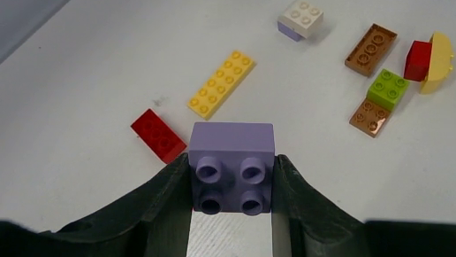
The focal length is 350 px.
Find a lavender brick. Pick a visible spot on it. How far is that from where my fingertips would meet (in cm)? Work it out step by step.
Where the fingertips would meet: at (229, 162), depth ≈ 14.9 cm
Lavender brick: at (231, 167), depth ≈ 12.5 cm
Ahead = object depth - fingertip depth = 12.5 - 14.9 = -2.4 cm
Right of the fingertips ≈ 0.2 cm
Down from the fingertips ≈ -0.1 cm
Distance = √(ahead² + right² + down²) = √((-2.4)² + 0.2² + (-0.1)²) = 2.4 cm
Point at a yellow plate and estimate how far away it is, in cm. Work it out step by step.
Location: (221, 83)
Edges: (196, 113), (246, 55)
Span in pixels = √((246 - 196)² + (113 - 55)²) = 77 px
Actual span ≈ 9.5 cm
Distance from the camera = focal length × actual span / span in pixels = 350 × 9.5 / 77 = 43.2 cm
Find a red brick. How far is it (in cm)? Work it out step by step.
Location: (418, 60)
Edges: (414, 81), (420, 40)
Span in pixels = √((420 - 414)² + (81 - 40)²) = 41 px
Actual span ≈ 4.4 cm
Distance from the camera = focal length × actual span / span in pixels = 350 × 4.4 / 41 = 37.6 cm
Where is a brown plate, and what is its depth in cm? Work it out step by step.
Location: (371, 49)
Edges: (359, 41), (382, 58)
Span in pixels = √((382 - 359)² + (58 - 41)²) = 29 px
Actual span ≈ 3.5 cm
Distance from the camera = focal length × actual span / span in pixels = 350 × 3.5 / 29 = 42.2 cm
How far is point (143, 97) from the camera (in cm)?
44.6
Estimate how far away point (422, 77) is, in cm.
37.9
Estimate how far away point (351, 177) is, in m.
0.361
